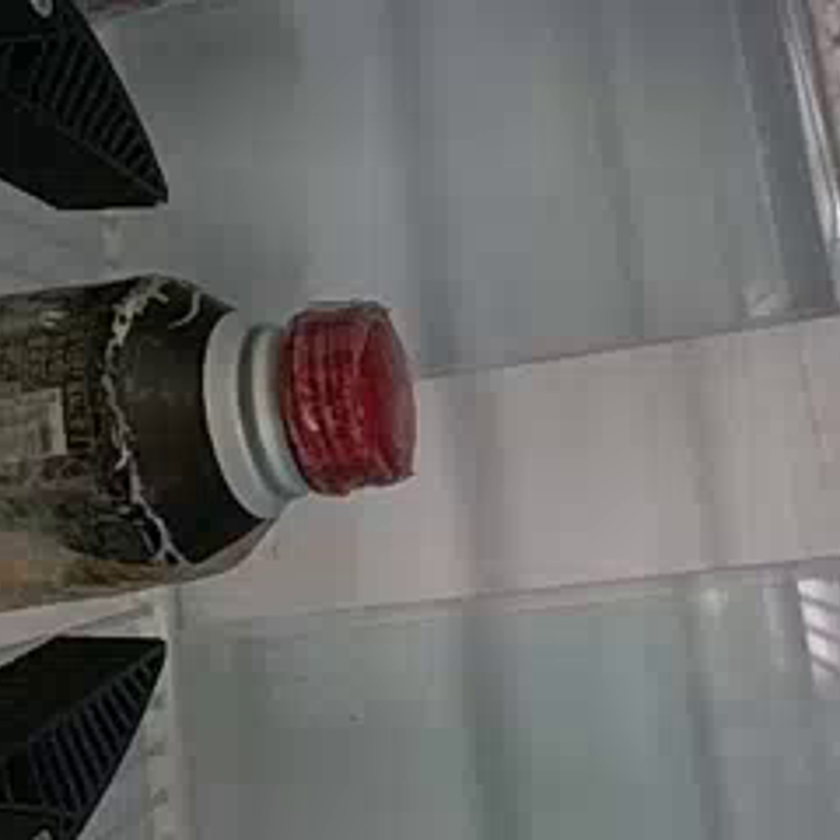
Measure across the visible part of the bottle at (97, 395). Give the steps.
True size ≈ 6.1 cm
Edge pixels: (81, 283), (125, 588)
Size in pixels = √((125 - 81)² + (588 - 283)²) = 308 px
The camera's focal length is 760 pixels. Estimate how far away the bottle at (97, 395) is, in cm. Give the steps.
Depth = focal length × true size / size in pixels = 760 × 6.1 / 308 = 15.1 cm
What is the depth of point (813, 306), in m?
0.282
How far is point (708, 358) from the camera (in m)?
0.271
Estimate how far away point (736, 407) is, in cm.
26.7
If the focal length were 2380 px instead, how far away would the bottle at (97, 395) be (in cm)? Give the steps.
Depth = focal length × true size / size in pixels = 2380 × 6.1 / 308 = 47.1 cm
